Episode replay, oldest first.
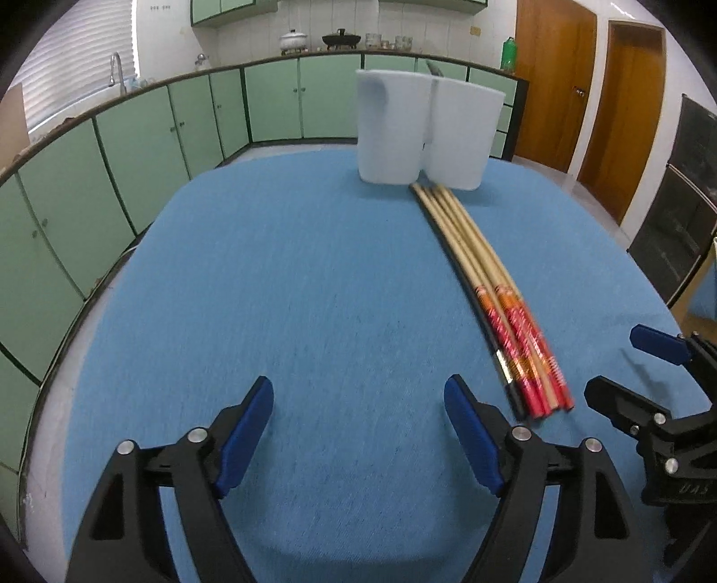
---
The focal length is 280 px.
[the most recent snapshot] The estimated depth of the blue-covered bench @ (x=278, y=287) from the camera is 6.8 inches.
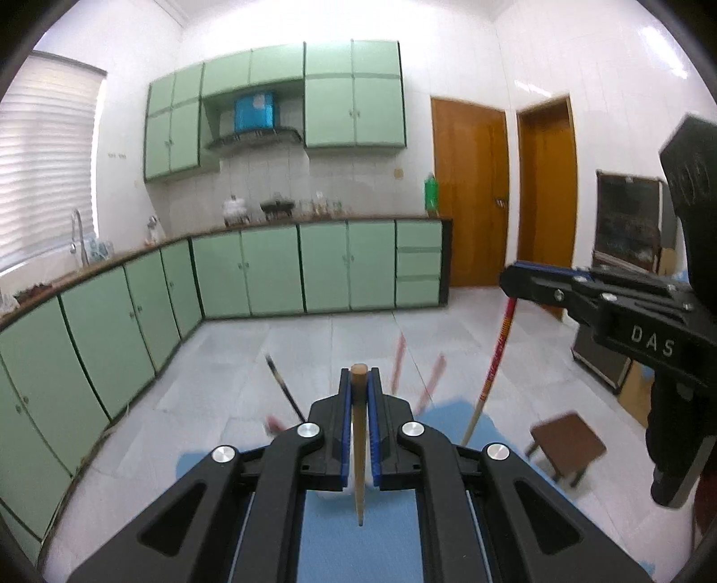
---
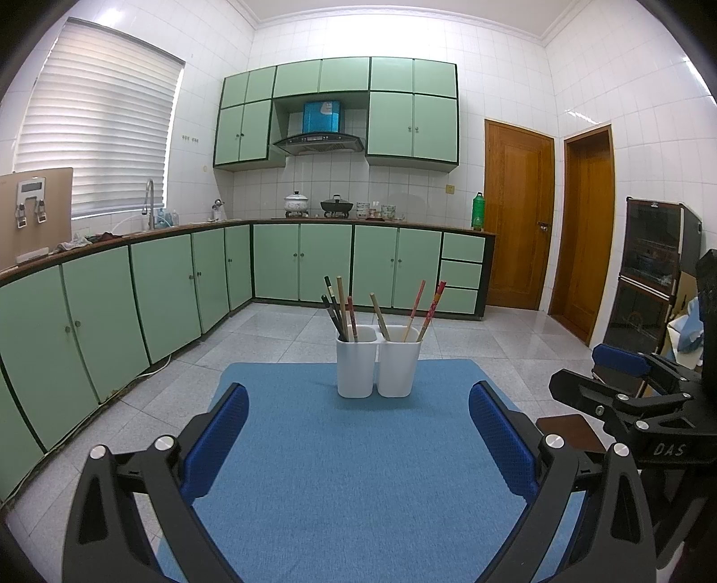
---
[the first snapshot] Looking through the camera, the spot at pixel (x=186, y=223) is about 9.0 inches away.
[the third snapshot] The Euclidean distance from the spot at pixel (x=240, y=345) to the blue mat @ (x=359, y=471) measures 61.1 inches.
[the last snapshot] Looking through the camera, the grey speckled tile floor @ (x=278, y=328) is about 78.2 inches away.
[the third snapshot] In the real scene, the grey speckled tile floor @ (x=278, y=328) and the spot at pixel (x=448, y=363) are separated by 62.3 inches, point to point.
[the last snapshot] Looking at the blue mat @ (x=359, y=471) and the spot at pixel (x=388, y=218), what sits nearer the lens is the blue mat @ (x=359, y=471).
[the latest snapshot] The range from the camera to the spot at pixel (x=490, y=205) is 95.5 inches.
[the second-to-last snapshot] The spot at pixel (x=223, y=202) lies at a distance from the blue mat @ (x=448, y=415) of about 103.4 inches.
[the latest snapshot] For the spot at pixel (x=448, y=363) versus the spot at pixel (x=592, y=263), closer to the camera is the spot at pixel (x=448, y=363).
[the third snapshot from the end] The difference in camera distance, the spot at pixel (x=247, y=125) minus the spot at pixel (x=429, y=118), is 60.7 inches.
